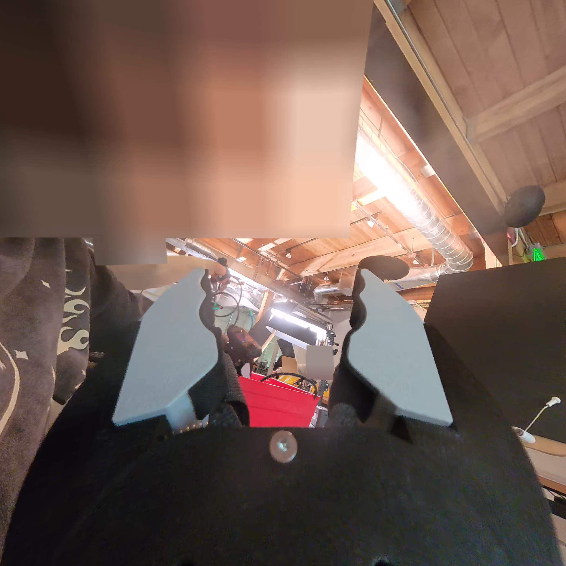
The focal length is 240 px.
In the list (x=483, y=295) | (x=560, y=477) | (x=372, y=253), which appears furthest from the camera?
(x=372, y=253)

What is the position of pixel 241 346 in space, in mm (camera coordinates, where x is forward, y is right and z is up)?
(565, -99, -150)

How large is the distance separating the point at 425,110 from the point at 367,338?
2.386m

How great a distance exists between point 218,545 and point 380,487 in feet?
0.097

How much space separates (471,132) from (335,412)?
298.1 centimetres

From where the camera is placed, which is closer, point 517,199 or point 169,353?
point 169,353

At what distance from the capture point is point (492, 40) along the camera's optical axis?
1730 mm

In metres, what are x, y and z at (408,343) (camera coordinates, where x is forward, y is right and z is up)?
(0.080, 0.042, -0.020)

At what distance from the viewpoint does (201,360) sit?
0.239 feet

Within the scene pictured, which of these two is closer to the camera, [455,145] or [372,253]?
[455,145]

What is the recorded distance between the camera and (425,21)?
68.39 inches

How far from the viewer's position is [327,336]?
107.2cm

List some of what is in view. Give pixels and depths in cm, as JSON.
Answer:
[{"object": "black panel", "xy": [505, 337], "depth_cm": 54.3}, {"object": "red bin", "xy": [275, 404], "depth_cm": 52.8}]

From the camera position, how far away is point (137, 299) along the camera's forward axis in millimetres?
458

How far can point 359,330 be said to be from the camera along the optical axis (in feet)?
0.279

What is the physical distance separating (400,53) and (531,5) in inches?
35.99

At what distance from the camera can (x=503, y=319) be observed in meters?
0.572

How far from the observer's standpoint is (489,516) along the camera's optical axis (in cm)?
4.4
